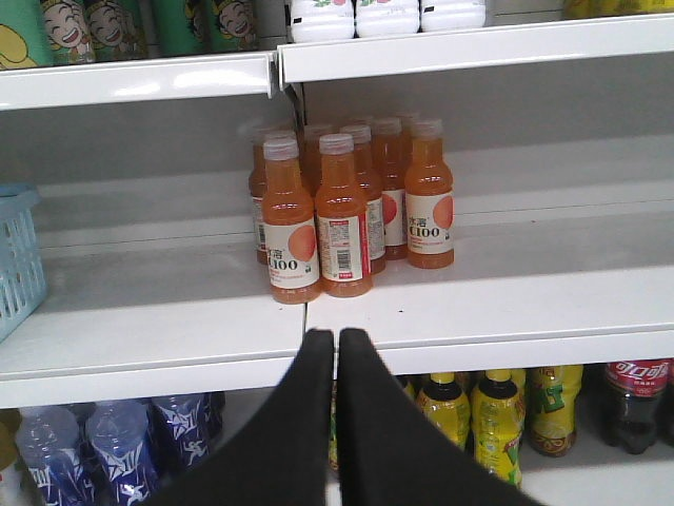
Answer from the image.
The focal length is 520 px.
- pixel (54, 317) camera depth: 0.65 m.
- pixel (647, 429) depth (from camera): 0.73 m.
- Euclidean distance pixel (647, 429) to pixel (442, 316): 0.39 m.
- depth to pixel (459, 193): 0.84 m.
- pixel (213, 344) camera range: 0.57 m.
- distance from camera to pixel (588, 332): 0.53 m.
